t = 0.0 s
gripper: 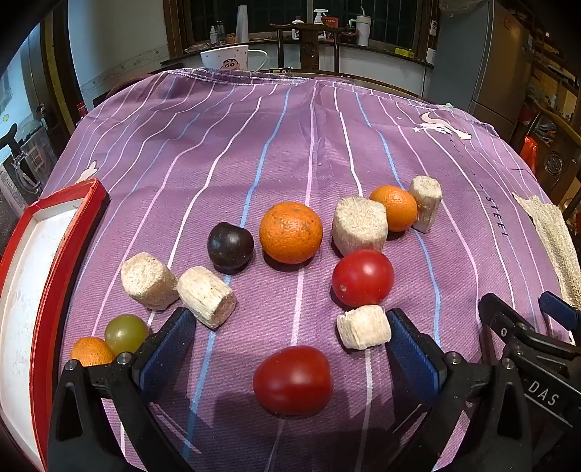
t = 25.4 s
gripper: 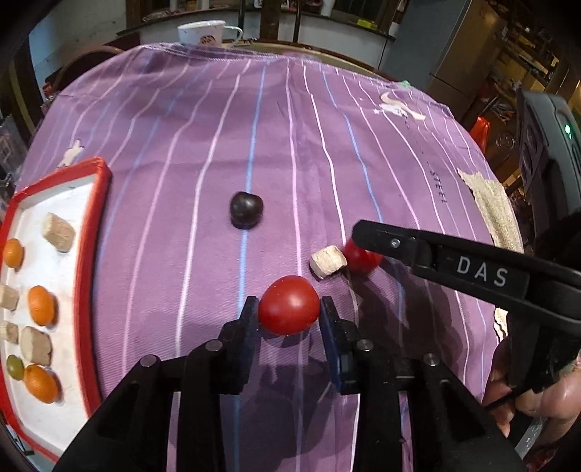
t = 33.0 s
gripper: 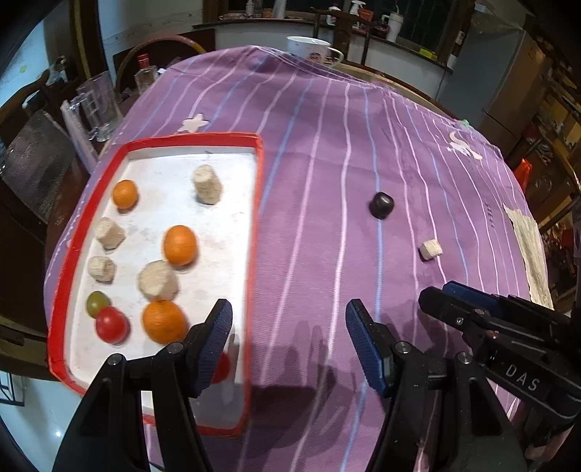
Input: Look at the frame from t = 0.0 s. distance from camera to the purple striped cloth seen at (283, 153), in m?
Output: 0.201 m or so.
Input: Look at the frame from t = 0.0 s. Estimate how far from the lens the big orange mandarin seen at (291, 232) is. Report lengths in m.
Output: About 0.114 m from the camera.
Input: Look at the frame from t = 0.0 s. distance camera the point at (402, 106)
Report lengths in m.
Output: Maybe 0.335 m.
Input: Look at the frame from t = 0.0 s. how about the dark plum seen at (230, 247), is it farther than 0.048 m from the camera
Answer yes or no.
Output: yes
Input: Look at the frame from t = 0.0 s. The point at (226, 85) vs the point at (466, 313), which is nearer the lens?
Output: That's the point at (466, 313).
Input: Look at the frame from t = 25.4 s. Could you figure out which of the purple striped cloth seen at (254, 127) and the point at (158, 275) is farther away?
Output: The purple striped cloth seen at (254, 127).
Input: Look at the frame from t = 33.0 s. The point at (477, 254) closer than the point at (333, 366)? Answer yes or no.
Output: no
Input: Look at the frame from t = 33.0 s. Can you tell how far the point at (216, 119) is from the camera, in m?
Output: Approximately 0.302 m.
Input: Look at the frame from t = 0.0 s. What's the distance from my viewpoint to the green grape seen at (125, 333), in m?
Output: Approximately 0.087 m.
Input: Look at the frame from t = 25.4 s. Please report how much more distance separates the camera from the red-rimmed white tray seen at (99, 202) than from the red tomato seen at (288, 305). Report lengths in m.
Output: My estimate is 0.041 m.
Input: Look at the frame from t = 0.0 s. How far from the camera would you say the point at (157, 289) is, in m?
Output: I'd estimate 0.099 m.
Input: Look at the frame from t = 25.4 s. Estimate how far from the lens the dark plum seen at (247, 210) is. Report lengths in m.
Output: 0.167 m, roughly.
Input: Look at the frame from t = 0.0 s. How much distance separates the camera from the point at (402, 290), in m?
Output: The depth is 0.120 m.
